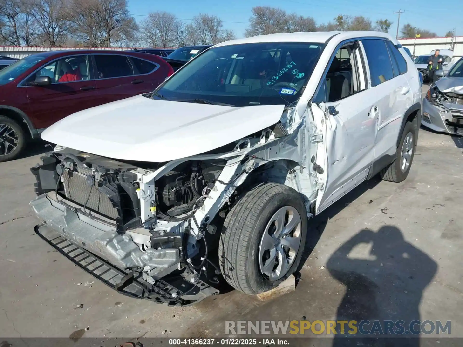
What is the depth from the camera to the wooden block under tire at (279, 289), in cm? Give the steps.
Opposite edges: (258, 299), (295, 278)
True size parallel to the image plane ≈ 34.1 cm
Size in the image = sqrt((295 - 258)^2 + (299 - 278)^2) = 43 px
Focal length ≈ 360 px
Depth = focal length * true size / size in the image = 360 * 34.1 / 43 = 285.5 cm
